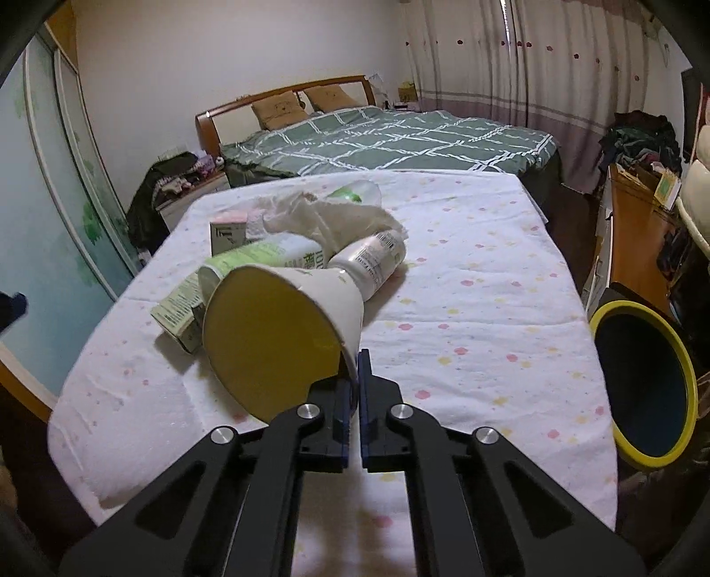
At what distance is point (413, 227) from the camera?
0.32 metres

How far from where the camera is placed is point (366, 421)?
7.8 cm

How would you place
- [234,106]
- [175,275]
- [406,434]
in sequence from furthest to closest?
[234,106] → [175,275] → [406,434]

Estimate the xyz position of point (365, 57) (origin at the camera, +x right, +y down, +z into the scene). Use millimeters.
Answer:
(151, -2661, 2272)

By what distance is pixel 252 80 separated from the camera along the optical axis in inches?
70.19

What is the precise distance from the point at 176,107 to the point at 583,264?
3.20m

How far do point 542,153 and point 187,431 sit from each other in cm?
179.4

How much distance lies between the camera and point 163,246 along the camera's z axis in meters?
0.42

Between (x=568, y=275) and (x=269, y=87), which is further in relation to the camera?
(x=269, y=87)

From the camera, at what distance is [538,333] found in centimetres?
18.4

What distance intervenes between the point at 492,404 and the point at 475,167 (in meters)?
0.94

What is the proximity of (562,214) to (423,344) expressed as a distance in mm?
2326

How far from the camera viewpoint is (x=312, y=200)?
231 mm

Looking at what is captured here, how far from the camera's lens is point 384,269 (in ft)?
0.75

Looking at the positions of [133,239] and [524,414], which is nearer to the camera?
[524,414]

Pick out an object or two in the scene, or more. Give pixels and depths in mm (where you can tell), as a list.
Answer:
- white bottle [371,262]: 220 mm
- wooden desk [635,231]
- white paper cup [283,329]: 135 mm
- yellow-rimmed bin [639,382]

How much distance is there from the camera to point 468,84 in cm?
214.4

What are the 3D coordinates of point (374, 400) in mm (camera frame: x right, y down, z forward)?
(8, 37, 87)
